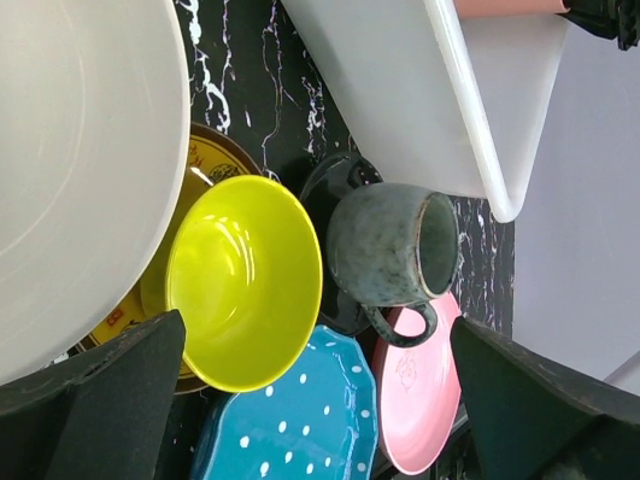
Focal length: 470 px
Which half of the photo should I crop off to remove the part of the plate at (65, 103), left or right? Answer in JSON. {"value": "left"}
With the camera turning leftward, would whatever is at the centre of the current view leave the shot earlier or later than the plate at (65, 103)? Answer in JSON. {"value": "earlier"}
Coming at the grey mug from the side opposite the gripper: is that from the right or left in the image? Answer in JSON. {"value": "right"}
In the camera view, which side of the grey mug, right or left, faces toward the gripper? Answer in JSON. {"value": "left"}
